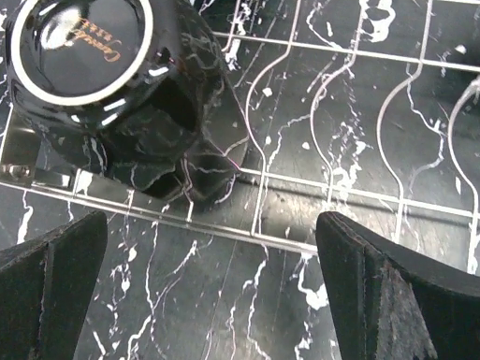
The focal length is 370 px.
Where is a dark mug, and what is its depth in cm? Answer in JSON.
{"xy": [117, 67], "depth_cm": 10.9}
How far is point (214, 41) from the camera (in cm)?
13.9
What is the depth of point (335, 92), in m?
0.261
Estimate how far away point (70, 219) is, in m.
0.277
